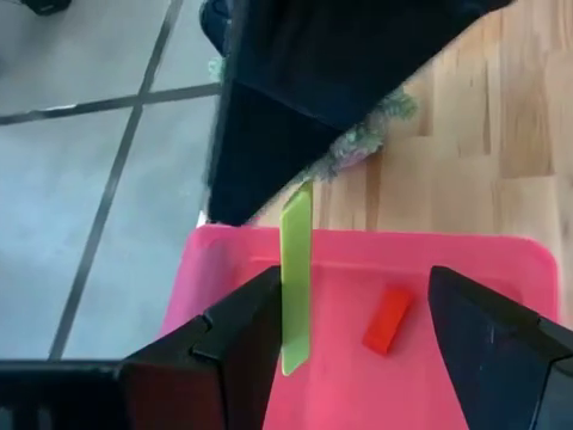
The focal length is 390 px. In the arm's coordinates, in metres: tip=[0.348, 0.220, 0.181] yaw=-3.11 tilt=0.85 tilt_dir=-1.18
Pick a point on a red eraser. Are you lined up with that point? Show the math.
Red eraser: at (396, 298)
Going straight down, the gripper lands at: (446, 352)
Error right in the picture ≈ -0.030 m
Error up in the picture ≈ 0.039 m
Picture right, in the arm's axes = (cos(yaw), sin(yaw)) = (cos(-3.11), sin(-3.11)) = (-1.000, -0.032)
Picture up, in the arm's axes = (-sin(yaw), cos(yaw)) = (0.032, -1.000)
Move = error right × picture right + error up × picture up = -0.030 × (-1.000, -0.032) + 0.039 × (0.032, -1.000) = (0.031, -0.038) m
Target = tip + move = (0.348, 0.220) + (0.031, -0.038) = (0.379, 0.182) m
Distance to move = √(0.031² + (-0.038)²) = 0.049 m
Lined up (within 0.02 m)? 0.049 ≥ 0.02, so no
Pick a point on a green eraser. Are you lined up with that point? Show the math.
Green eraser: at (299, 207)
Going straight down, the gripper lands at: (446, 352)
Error right in the picture ≈ -0.008 m
Error up in the picture ≈ 0.013 m
Picture right, in the arm's axes = (cos(yaw), sin(yaw)) = (cos(-3.11), sin(-3.11)) = (-1.000, -0.032)
Picture up, in the arm's axes = (-sin(yaw), cos(yaw)) = (0.032, -1.000)
Move = error right × picture right + error up × picture up = -0.008 × (-1.000, -0.032) + 0.013 × (0.032, -1.000) = (0.008, -0.013) m
Target = tip + move = (0.348, 0.220) + (0.008, -0.013) = (0.356, 0.207) m
Distance to move = √(0.008² + (-0.013)²) = 0.015 m
Lined up (within 0.02 m)? 0.015 < 0.02, so yes
